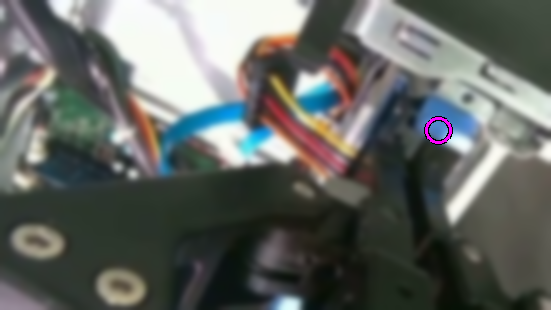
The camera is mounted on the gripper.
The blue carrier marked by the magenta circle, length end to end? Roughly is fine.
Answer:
2 cm
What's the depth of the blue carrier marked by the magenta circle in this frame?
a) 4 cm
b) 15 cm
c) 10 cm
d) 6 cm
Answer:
b)
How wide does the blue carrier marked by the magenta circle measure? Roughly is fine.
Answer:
1 cm
